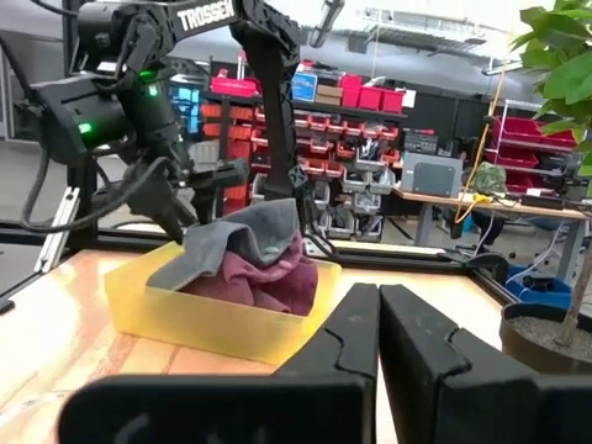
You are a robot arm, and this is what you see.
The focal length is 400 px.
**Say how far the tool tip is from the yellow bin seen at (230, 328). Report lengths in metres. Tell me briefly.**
Close to 0.355m.

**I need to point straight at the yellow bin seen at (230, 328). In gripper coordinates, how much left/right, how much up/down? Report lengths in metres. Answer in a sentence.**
Go 0.127m left and 0.200m down.

